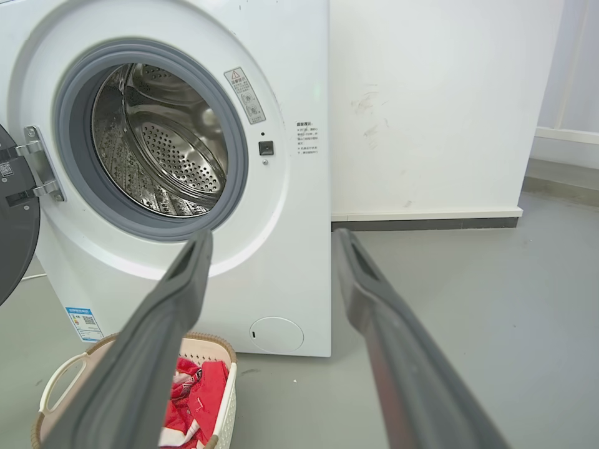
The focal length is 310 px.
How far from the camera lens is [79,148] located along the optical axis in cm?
51.9

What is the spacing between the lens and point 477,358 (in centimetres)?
69.7

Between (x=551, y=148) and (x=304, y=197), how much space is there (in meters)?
1.483

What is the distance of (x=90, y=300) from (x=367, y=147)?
90.9 cm

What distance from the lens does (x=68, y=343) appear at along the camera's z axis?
0.754 metres

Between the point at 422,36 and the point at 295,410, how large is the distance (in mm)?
1009

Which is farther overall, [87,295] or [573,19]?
[573,19]

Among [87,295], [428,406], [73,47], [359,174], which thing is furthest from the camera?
[359,174]

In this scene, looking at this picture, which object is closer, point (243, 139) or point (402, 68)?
point (243, 139)

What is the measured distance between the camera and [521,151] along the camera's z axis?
103.6 cm

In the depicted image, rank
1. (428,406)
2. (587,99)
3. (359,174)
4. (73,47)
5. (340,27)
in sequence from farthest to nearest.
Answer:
1. (587,99)
2. (359,174)
3. (340,27)
4. (73,47)
5. (428,406)

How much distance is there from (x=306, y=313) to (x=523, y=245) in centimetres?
85.3

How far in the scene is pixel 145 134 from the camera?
85.6 cm

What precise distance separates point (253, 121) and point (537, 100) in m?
0.944

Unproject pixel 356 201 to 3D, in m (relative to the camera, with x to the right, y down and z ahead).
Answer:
(0.203, -0.087, 1.146)

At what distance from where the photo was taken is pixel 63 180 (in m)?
0.526

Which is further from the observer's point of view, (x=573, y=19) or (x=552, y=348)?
(x=573, y=19)

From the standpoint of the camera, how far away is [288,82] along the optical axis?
0.417 m

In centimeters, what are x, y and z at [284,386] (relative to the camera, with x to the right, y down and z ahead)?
(-3.2, 34.1, 64.9)

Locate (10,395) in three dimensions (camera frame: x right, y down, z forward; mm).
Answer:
(-660, 394, 621)

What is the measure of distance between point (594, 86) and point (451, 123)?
786 mm

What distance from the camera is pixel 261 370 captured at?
0.684 m

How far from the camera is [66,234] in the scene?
560 mm
